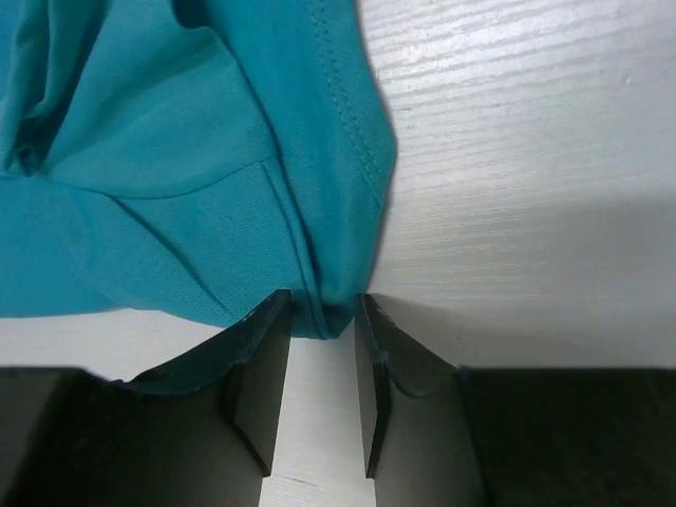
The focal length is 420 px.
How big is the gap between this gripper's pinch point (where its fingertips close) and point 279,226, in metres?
0.034

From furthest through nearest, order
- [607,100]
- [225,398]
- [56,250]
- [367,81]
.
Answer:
[56,250]
[367,81]
[607,100]
[225,398]

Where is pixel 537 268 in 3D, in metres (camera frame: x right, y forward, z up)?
(0.061, 0.127, -0.003)

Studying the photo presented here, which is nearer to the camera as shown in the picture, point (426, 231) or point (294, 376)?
point (426, 231)

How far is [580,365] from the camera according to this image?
0.417 ft

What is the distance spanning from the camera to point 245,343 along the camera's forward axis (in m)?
0.097

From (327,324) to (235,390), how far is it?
86 mm

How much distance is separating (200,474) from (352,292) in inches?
3.70

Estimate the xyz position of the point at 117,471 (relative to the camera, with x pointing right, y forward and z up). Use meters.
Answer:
(-0.023, 0.042, -0.022)

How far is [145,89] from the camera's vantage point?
0.164 metres

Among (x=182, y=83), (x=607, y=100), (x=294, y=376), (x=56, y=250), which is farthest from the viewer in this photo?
(x=56, y=250)

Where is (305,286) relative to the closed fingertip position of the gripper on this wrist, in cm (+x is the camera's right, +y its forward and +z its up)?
(-0.6, 0.8, 0.6)

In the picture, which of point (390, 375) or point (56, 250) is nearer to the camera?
point (390, 375)

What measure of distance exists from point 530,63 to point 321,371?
133 millimetres

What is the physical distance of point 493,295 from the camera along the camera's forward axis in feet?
0.443

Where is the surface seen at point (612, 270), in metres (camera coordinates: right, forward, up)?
(0.079, 0.118, -0.003)

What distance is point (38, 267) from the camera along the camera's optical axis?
8.88 inches

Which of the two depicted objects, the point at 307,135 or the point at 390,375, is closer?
the point at 390,375

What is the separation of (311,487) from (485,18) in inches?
7.82

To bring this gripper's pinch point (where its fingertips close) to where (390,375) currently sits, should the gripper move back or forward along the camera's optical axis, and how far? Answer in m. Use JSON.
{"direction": "back", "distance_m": 0.072}

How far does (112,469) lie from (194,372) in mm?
38

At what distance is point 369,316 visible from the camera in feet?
0.389

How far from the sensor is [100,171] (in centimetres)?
18.3

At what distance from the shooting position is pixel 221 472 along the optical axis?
7.1 centimetres

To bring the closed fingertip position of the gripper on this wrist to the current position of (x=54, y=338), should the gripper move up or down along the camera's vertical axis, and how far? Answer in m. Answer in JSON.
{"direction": "down", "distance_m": 0.035}

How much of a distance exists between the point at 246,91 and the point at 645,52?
0.122 m

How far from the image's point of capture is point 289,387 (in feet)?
0.604
